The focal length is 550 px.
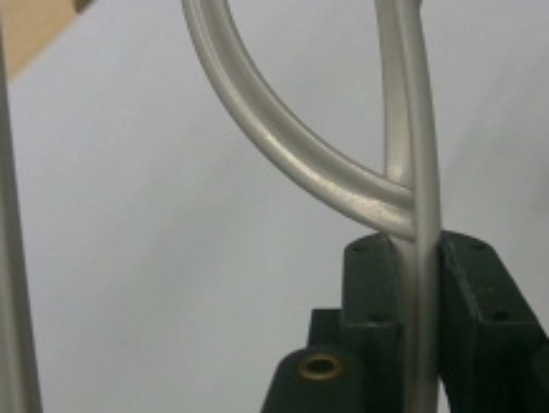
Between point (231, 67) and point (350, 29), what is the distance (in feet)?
1.137

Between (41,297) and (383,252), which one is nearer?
(383,252)

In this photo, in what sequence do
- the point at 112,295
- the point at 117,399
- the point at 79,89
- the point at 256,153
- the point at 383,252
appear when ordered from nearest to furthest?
1. the point at 383,252
2. the point at 117,399
3. the point at 112,295
4. the point at 256,153
5. the point at 79,89

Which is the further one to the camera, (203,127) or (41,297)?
(203,127)

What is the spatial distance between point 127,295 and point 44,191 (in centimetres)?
9.1

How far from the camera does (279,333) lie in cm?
31.6

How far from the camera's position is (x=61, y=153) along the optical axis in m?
0.383

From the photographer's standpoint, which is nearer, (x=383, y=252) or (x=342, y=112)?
(x=383, y=252)

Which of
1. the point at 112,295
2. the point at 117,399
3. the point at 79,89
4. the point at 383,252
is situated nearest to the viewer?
the point at 383,252

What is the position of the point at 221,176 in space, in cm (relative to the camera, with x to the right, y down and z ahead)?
(-3.2, -1.9, 36.6)

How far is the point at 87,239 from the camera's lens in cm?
35.3

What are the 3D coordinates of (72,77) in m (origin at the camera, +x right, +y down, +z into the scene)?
(-0.135, -0.088, 0.411)

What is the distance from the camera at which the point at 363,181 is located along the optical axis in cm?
8.4

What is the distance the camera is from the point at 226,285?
1.089ft

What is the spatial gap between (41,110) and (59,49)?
0.052 metres

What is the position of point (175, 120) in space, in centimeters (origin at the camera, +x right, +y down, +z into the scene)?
(-6.3, -5.7, 38.8)

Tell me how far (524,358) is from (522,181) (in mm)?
312

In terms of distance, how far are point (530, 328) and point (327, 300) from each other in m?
0.258

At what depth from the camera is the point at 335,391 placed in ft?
0.202

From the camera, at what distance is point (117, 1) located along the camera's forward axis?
442mm

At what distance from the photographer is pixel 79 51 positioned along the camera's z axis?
1.382 ft

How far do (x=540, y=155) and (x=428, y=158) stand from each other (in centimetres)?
31.2

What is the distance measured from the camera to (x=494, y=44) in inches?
15.63
